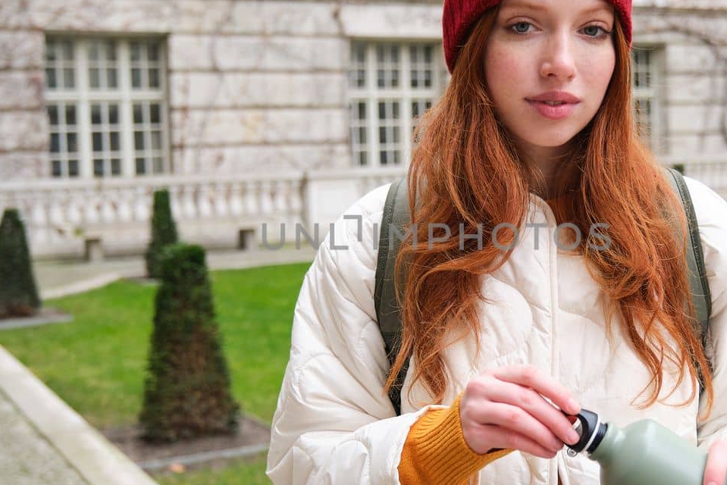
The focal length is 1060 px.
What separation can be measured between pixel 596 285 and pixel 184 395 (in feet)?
15.7

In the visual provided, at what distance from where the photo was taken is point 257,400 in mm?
7107

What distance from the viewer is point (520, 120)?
1.75 metres

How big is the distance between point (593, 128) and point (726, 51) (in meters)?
21.0

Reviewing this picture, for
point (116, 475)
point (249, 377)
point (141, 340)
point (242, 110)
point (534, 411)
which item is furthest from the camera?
point (242, 110)

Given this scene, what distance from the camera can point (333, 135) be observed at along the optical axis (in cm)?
1828

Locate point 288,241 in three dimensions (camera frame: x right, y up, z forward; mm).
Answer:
(-1166, 19, 16662)

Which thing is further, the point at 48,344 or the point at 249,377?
the point at 48,344

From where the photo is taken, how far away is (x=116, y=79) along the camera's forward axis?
17516 millimetres

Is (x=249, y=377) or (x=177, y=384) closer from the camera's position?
(x=177, y=384)

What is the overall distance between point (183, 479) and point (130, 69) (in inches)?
508

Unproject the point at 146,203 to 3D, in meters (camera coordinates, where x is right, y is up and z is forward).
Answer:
(-3.27, 0.59, 16.25)

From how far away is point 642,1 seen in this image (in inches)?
799

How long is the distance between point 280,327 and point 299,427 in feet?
25.3

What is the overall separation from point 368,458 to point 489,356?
0.84 ft

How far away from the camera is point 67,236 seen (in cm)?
1574

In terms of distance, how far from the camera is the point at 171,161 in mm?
17484

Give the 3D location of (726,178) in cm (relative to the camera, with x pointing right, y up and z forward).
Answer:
(687, 121, 1964)

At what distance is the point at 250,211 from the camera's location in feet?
54.5

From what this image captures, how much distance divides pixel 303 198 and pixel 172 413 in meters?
10.9

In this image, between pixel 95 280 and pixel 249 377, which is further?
pixel 95 280

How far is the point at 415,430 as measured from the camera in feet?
5.17

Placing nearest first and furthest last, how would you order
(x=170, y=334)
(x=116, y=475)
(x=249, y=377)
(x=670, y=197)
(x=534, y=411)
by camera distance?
(x=534, y=411) < (x=670, y=197) < (x=116, y=475) < (x=170, y=334) < (x=249, y=377)
